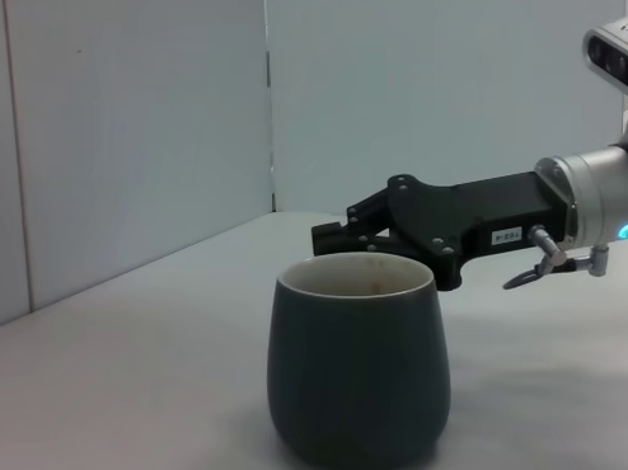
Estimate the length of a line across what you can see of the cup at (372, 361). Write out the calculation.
Physical size ≈ 8.7 cm
Opposite edges: (268, 361), (446, 361)
Apparent size = 446 − 268 = 178 px
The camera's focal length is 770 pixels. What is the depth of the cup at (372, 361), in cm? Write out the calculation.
Depth = focal length × physical size ÷ apparent size = 770 × 8.7 ÷ 178 = 37.6 cm
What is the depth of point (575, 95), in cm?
80.9
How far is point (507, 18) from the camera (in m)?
0.82
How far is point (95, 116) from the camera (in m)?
0.68
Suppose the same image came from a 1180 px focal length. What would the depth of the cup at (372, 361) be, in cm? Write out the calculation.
Depth = focal length × physical size ÷ apparent size = 1180 × 8.7 ÷ 178 = 57.7 cm
